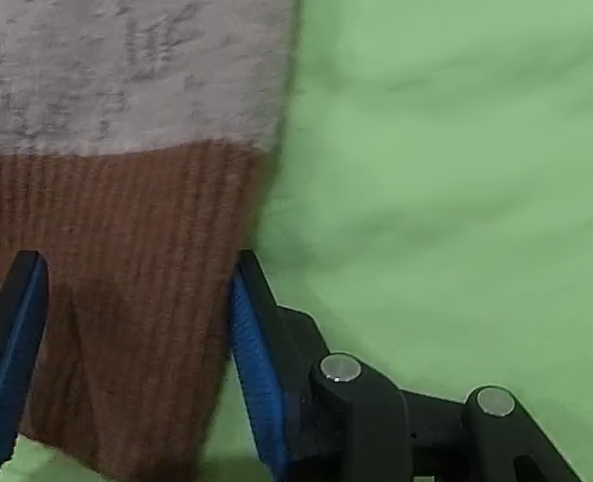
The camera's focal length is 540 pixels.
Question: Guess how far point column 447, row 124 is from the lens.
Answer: 13.5 centimetres

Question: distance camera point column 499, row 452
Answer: 7.6 centimetres

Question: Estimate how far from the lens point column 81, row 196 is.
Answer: 14.5 centimetres

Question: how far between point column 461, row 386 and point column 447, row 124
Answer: 6.5 centimetres

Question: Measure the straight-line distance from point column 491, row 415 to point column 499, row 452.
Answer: 0.9 centimetres

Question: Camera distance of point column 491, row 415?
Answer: 8.4 centimetres

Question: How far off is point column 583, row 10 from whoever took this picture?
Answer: 12.9 centimetres

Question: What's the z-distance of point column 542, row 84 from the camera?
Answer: 13.1 centimetres

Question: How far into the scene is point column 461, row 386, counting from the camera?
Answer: 12.8 centimetres

